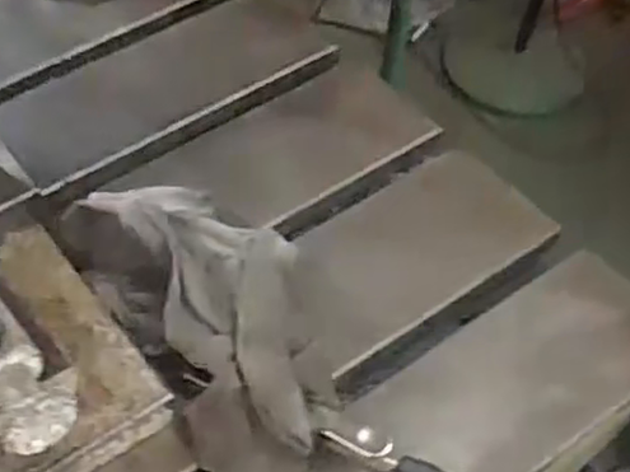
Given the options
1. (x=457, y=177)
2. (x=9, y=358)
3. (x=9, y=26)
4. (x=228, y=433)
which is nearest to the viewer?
(x=9, y=358)

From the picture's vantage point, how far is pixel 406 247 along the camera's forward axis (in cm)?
75.7

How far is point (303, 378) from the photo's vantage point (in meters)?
0.60

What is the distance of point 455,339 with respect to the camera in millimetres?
649

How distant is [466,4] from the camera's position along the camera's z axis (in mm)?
2574

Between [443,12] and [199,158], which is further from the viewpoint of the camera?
[443,12]

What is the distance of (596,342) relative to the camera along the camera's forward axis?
67.7 centimetres

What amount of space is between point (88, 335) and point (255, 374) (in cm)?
12.3

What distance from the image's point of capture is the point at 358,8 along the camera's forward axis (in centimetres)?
244.7

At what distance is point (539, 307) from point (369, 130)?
22.8 cm

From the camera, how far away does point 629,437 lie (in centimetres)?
73.7

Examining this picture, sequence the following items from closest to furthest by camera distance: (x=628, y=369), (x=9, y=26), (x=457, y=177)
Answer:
(x=628, y=369)
(x=457, y=177)
(x=9, y=26)

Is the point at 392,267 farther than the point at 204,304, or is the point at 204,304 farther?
the point at 392,267

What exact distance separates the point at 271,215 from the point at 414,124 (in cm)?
18.2

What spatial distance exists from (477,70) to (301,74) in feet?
6.29

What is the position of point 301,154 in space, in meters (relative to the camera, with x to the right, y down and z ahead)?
(-0.013, -0.069, 0.765)

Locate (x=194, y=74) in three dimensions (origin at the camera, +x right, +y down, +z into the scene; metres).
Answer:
(-0.114, -0.150, 0.831)

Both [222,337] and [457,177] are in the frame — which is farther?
[457,177]

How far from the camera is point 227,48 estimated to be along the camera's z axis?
0.84 m

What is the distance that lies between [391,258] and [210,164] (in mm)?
173

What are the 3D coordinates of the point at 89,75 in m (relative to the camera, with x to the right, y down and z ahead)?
(-0.208, -0.147, 0.810)

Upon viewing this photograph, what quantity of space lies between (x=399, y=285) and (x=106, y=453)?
0.30 metres

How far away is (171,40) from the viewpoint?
82.8 cm
